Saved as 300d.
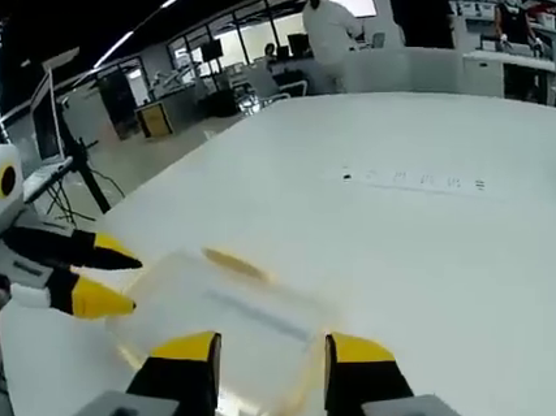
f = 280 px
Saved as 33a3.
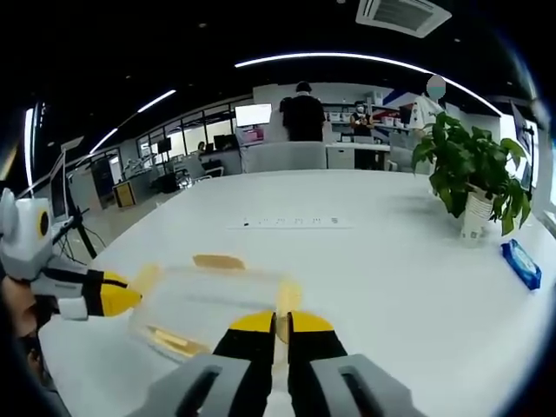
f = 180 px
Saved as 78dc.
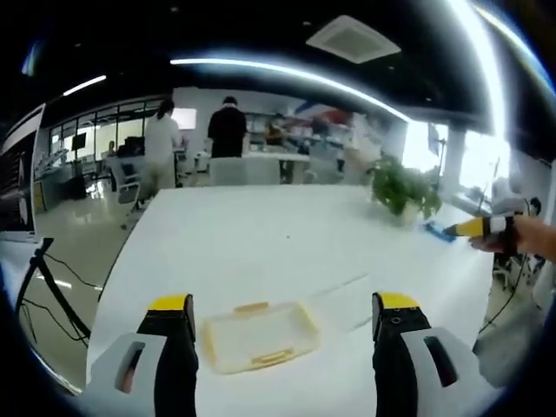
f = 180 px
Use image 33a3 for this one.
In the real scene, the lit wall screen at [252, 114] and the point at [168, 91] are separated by 2.372 metres, point to point.
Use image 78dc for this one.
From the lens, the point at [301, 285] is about 0.366 metres away.
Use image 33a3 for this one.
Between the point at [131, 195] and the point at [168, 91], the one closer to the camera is the point at [168, 91].
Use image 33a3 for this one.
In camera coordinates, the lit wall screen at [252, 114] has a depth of 2.300 metres.
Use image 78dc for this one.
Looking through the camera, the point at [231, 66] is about 2.968 metres away.
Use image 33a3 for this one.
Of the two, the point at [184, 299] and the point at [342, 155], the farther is the point at [342, 155].
